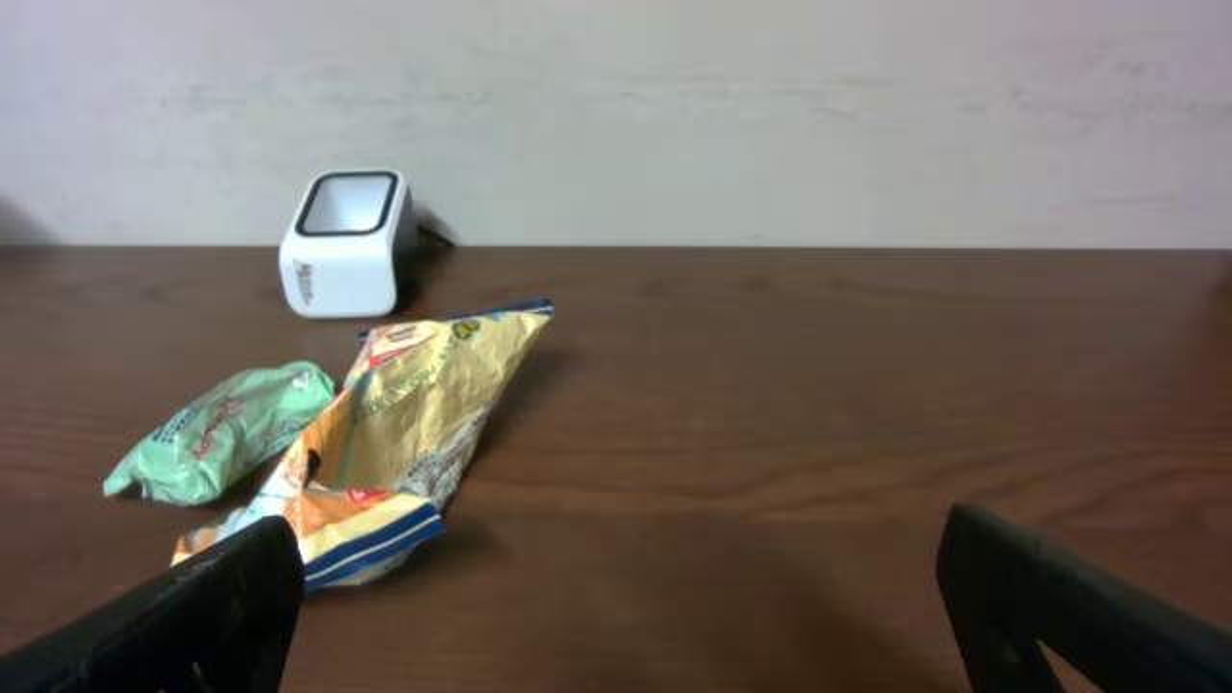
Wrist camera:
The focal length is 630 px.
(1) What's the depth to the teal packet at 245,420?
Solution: 13.4 in.
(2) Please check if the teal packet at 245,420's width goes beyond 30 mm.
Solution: Yes.
